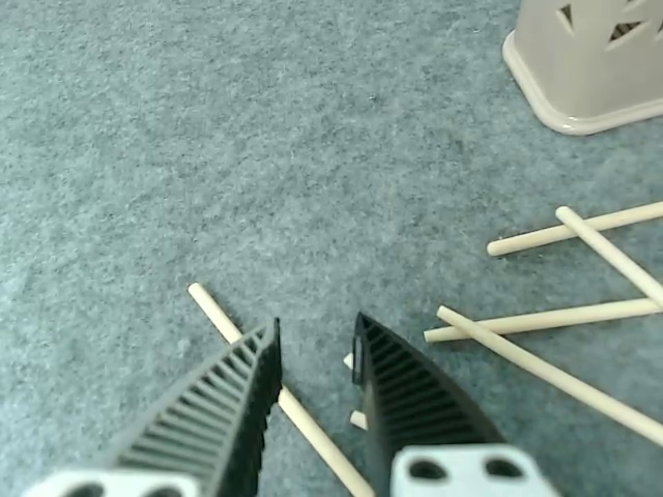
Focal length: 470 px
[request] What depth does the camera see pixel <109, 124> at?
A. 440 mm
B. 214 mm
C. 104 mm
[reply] B
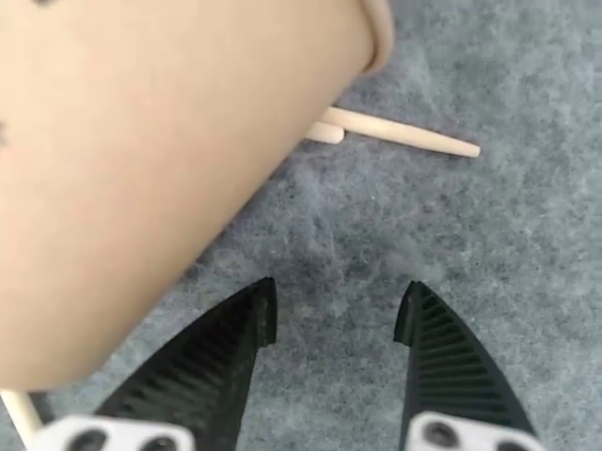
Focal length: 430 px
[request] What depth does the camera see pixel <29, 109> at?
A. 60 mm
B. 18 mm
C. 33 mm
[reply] A
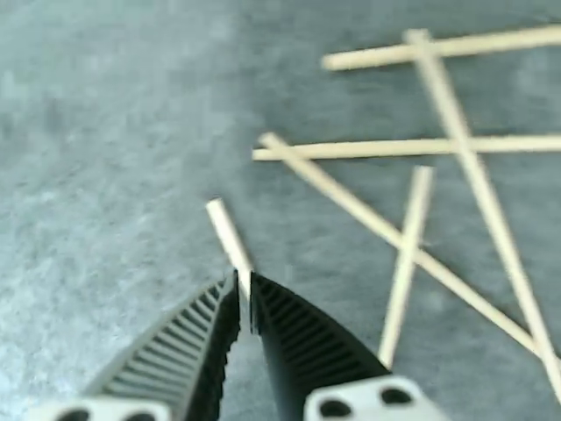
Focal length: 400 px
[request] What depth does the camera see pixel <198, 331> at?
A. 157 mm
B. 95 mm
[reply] B
